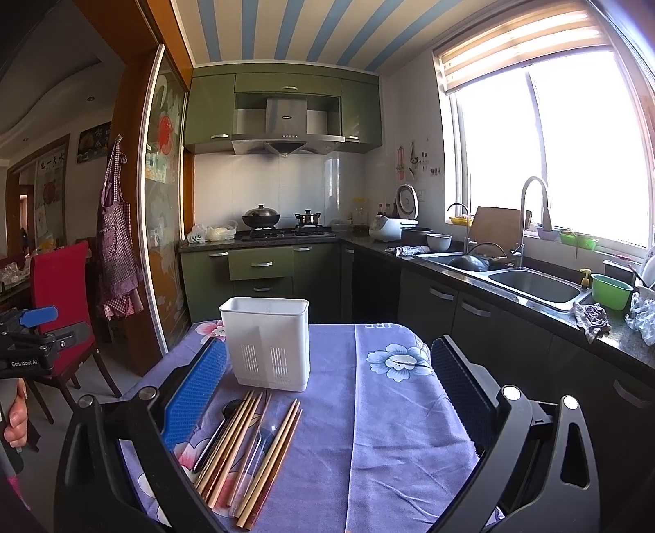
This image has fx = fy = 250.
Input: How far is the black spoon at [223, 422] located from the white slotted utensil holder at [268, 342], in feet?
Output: Around 0.5 ft, point to point.
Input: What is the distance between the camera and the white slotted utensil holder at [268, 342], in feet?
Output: Somewhere near 1.3 ft.
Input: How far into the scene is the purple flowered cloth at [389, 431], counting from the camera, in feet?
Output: It's about 1.0 ft away.
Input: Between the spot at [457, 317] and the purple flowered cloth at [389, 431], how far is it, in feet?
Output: Just about 2.0 ft.
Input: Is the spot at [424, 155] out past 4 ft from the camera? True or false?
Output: true
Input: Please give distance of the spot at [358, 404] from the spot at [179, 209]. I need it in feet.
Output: Straight line: 6.6 ft.
